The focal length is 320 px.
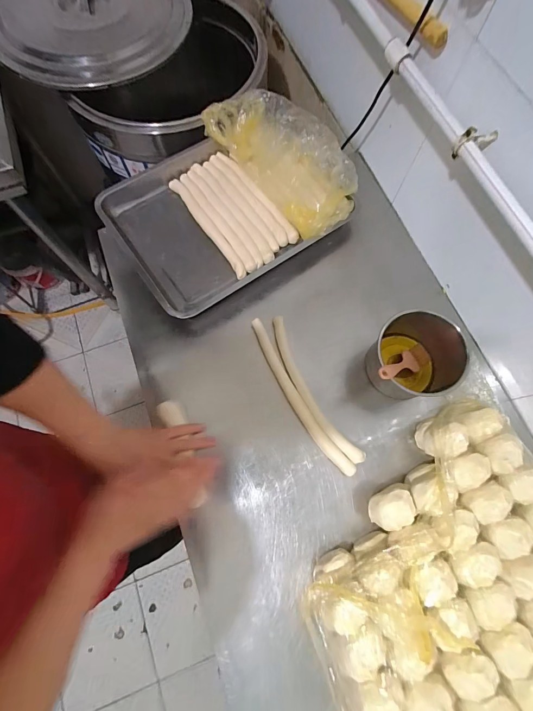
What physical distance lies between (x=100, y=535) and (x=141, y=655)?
1074 millimetres

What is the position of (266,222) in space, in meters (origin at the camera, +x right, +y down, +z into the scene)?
(0.001, -0.270, 0.648)

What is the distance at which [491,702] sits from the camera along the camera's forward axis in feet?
1.235

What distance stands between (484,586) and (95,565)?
49.1 centimetres

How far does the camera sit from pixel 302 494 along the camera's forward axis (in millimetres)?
515

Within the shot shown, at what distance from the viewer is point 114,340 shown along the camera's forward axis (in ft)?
4.648

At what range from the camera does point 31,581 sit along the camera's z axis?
1.521 ft

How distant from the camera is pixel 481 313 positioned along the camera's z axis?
56.7 cm

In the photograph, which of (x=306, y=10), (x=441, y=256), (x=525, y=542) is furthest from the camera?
(x=306, y=10)

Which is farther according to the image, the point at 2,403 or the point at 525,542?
the point at 525,542

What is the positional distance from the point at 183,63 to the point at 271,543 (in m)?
1.585

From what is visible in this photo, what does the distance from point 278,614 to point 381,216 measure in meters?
0.748

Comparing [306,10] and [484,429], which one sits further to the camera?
[306,10]

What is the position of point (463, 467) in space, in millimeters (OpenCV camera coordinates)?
(282, 159, 457)

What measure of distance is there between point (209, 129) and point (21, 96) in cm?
88.5

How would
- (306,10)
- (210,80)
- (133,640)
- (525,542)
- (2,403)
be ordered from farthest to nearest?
(210,80), (133,640), (306,10), (525,542), (2,403)

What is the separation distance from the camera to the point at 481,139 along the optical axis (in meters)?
0.420

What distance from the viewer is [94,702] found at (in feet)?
3.421

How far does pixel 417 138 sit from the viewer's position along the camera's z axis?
1.851 feet

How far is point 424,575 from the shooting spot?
41.5cm

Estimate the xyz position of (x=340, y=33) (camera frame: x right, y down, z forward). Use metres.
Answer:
(0.147, -0.642, 0.639)

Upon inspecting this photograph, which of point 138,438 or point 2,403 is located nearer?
point 2,403

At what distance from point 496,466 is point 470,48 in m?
0.565
